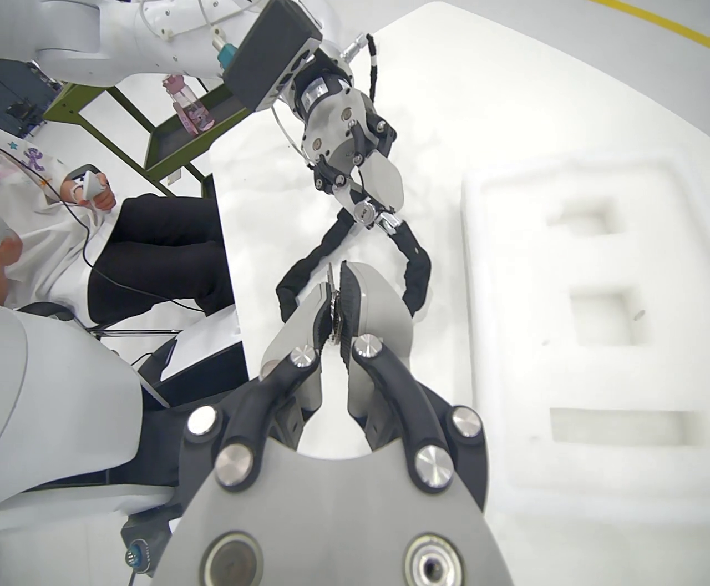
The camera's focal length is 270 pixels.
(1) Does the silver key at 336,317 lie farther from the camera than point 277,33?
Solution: No.
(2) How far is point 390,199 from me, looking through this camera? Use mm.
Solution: Estimated at 221 millimetres.
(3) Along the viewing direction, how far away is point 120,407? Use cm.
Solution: Its depth is about 34.3 centimetres.
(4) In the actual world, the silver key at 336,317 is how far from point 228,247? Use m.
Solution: Looks like 0.380 metres.
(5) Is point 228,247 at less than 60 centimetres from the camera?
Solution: Yes.
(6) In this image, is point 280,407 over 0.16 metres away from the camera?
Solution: No.
